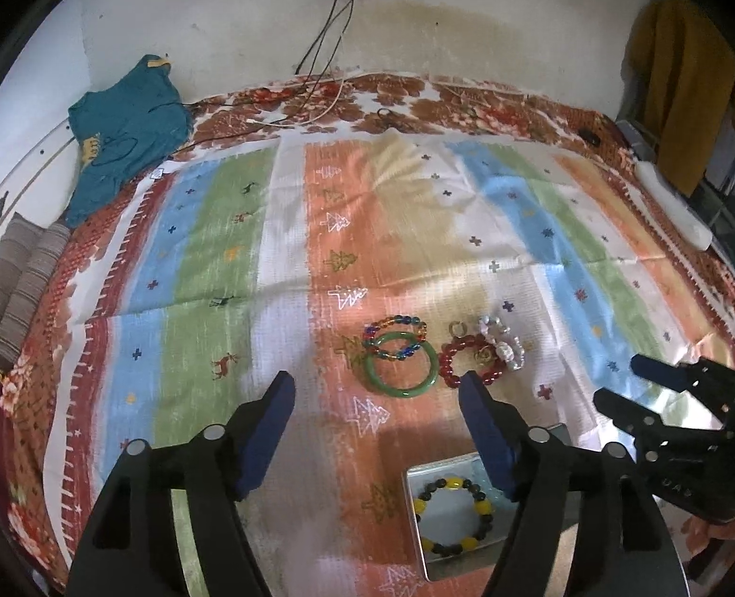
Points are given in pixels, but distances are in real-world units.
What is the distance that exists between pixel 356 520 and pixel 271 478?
80 millimetres

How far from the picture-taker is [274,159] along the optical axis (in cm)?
49.8

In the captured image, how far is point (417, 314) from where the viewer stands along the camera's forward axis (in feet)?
1.043

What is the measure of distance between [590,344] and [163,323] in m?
0.538

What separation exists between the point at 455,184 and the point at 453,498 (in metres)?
0.464

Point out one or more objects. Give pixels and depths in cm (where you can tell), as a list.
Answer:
- striped cloth (285, 256): 35.8 cm
- teal garment (128, 133)
- mustard cloth (680, 80)
- brown floral sheet (409, 105): 66.9 cm

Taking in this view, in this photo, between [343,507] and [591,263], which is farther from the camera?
[591,263]

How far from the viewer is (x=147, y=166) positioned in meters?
0.511

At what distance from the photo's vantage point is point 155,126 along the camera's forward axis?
526 mm

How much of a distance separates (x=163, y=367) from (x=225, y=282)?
0.129 m

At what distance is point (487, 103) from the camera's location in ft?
2.290

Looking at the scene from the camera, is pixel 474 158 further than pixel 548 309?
Yes

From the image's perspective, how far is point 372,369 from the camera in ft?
0.912

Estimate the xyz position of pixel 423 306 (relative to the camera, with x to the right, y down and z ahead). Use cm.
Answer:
(6.3, 0.9, 32.2)

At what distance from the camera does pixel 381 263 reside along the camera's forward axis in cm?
35.6

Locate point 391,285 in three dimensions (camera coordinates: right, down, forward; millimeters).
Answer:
(27, -15, 332)

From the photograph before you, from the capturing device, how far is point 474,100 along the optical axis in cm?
69.9

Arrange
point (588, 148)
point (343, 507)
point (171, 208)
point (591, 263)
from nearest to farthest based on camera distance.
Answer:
point (343, 507)
point (591, 263)
point (171, 208)
point (588, 148)
